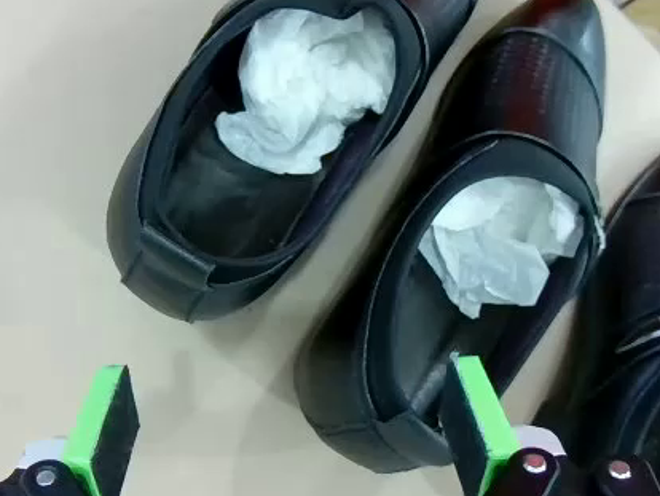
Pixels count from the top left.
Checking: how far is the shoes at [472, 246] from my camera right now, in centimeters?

23.3 cm

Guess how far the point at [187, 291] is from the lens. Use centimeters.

17.9 cm

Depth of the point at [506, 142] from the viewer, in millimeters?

196 mm

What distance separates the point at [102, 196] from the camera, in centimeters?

24.6 cm

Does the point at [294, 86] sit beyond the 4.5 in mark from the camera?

Yes

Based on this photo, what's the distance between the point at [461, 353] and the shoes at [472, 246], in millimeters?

44 mm

